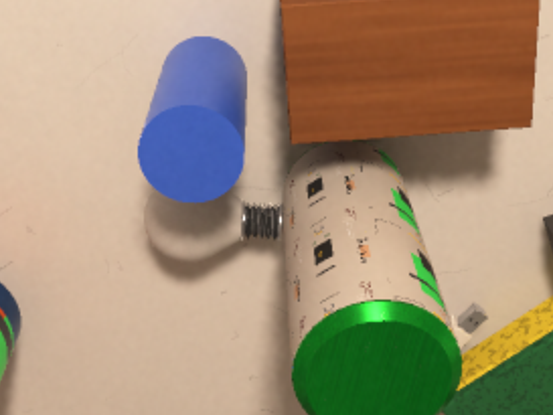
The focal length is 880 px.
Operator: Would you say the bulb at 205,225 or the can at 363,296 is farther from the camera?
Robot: The bulb
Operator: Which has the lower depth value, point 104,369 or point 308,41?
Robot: Point 308,41
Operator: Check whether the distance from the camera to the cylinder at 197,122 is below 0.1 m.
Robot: No
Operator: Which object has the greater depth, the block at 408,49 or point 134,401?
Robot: Point 134,401
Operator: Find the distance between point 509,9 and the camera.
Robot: 0.297 m
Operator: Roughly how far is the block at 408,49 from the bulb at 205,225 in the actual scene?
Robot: 0.110 m
